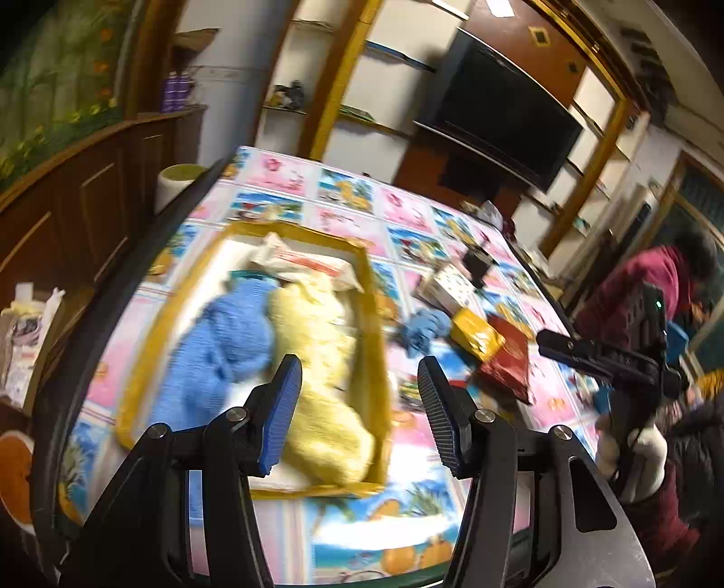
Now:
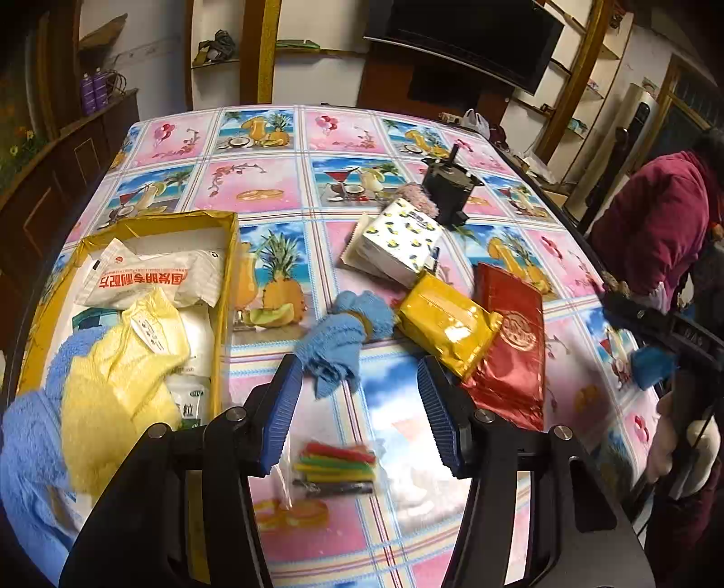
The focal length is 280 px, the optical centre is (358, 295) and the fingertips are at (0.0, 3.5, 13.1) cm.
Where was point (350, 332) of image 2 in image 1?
[433, 324]
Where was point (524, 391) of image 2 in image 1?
[517, 379]
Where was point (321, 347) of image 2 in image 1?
[419, 328]
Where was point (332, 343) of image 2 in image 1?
[425, 328]
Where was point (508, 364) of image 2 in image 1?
[508, 362]
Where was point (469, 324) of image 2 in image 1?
[488, 336]
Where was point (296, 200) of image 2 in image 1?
[383, 251]
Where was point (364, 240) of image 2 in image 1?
[434, 282]
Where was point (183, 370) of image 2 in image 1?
[336, 323]
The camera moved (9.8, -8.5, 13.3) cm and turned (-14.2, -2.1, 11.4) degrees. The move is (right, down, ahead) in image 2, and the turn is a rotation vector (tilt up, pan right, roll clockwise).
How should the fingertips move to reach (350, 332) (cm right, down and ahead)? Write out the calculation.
In image 1: (433, 324)
Lens distortion: small
Corrected for the turn = (433, 324) rotated by (14.2, 2.1, -11.4) degrees = (442, 238)
Disparity in y = 238 - 332 = -94 px
Pixels from centre = 238 - 295 = -57 px
Depth = (focal length · move down - pixels from centre · move ahead) / disparity = (280 · (-8.5) - (-57) · 13.3) / (-94) = (-2380 - (-758.1)) / (-94) = -1621.9 / (-94) = 17.3 cm
Right of the camera = (x - centre x) · depth / focal length = (350 - 358) · 17.3 / 280 = -0.5 cm
Down from the camera = (y - centre y) · depth / focal length = (332 - 295) · 17.3 / 280 = 2.3 cm
From the fingertips = (right, down, depth) - fingertips = (-0.5, 2.3, 17.3) - (0.0, 3.5, 13.1) = (-0.5, -1.2, 4.2) cm
Between the fingers? no
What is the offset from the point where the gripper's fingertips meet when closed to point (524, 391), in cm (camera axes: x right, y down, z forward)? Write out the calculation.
In image 1: (517, 379)
Lens distortion: large, but it mostly cancels out here
Corrected for the turn = (517, 379) rotated by (14.2, 2.1, -11.4) degrees = (533, 275)
Disparity in y = 275 - 391 = -116 px
Pixels from centre = 275 - 295 = -20 px
Depth = (focal length · move down - pixels from centre · move ahead) / disparity = (280 · (-8.5) - (-20) · 13.3) / (-116) = (-2380 - (-266)) / (-116) = -2114 / (-116) = 18.2 cm
Right of the camera ≈ 13.0 cm
Down from the camera ≈ 7.5 cm
From the fingertips = (right, down, depth) - fingertips = (13.0, 7.5, 18.2) - (0.0, 3.5, 13.1) = (13.0, 4.0, 5.1) cm
Between the fingers? no
